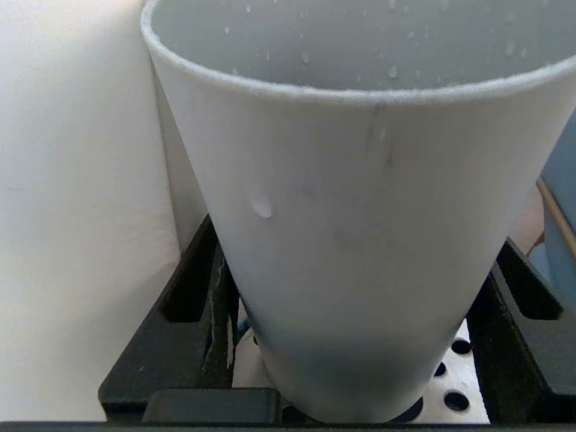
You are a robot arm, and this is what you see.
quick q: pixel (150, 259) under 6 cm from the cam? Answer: No
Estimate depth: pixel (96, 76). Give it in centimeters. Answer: 7.5 cm
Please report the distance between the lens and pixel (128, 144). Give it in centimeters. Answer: 8.3 cm
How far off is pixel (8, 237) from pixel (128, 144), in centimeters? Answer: 2.9 cm
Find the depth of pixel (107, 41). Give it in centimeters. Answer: 7.4 cm
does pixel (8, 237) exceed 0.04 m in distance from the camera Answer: Yes
